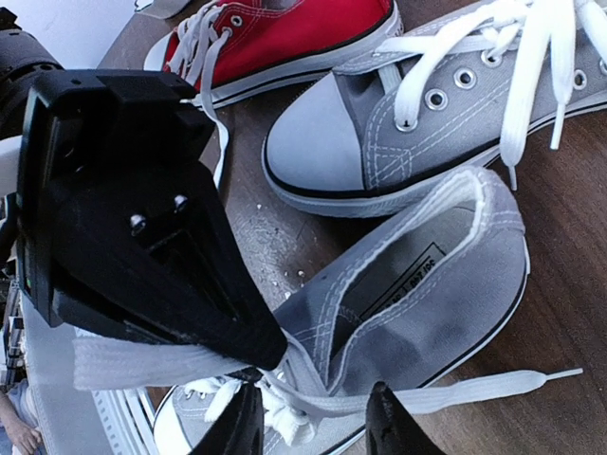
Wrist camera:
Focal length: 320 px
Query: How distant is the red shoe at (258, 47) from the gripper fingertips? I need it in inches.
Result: roughly 7.9 inches
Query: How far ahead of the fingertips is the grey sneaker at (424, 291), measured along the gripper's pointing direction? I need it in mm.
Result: roughly 23 millimetres
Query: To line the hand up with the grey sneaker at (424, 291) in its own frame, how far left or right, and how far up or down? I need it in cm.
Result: 3.8 centimetres to the right and 2.5 centimetres up
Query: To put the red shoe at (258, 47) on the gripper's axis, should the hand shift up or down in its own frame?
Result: up
